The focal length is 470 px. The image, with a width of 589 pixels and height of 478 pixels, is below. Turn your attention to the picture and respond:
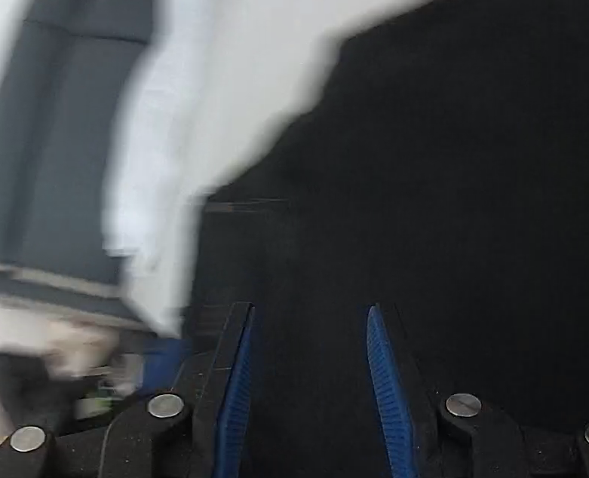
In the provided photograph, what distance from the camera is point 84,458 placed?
0.237ft

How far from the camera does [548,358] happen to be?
0.147 meters

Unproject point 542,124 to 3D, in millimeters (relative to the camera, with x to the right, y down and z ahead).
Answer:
(99, -45, 163)

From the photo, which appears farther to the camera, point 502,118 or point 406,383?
point 502,118

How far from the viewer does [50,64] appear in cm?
162.0

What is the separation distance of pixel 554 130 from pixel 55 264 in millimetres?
1768

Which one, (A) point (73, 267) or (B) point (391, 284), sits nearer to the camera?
(B) point (391, 284)

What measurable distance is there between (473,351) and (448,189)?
3.09 inches

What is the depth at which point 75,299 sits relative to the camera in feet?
5.245

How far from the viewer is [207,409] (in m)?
0.084

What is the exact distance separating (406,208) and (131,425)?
192 millimetres

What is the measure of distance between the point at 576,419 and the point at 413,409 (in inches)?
3.56

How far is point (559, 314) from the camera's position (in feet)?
0.484

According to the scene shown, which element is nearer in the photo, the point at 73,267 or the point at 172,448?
the point at 172,448

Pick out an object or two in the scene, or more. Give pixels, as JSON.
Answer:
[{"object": "dark sofa", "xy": [61, 135]}]

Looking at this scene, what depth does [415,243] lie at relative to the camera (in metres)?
0.228

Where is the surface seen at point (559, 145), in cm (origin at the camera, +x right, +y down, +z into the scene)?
(10.2, -3.5, 15.5)

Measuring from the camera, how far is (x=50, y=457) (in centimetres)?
6.7
